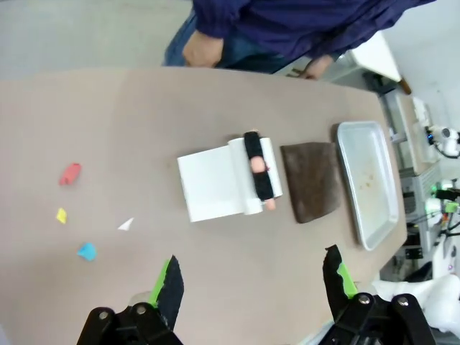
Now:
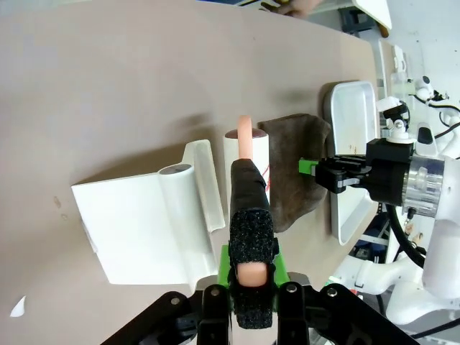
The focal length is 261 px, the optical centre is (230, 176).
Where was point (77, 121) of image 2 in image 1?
[182, 126]
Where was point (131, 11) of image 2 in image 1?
[207, 75]
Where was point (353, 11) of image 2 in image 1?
[375, 76]
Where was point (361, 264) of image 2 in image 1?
[396, 286]
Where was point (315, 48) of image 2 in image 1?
[323, 99]
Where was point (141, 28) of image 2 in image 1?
[213, 84]
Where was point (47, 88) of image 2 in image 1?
[167, 107]
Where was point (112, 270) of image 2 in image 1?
[194, 211]
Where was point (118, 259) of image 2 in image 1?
[200, 201]
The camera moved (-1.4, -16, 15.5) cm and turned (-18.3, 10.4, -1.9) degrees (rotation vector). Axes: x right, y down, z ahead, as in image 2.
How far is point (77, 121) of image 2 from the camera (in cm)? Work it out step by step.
Same point in image 1: (182, 126)
Lens distortion: too large to triangulate
Depth ≈ 19.1 cm
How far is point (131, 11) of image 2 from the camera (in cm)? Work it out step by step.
Same point in image 1: (207, 75)
Lens distortion: too large to triangulate
Depth ≈ 20.3 cm
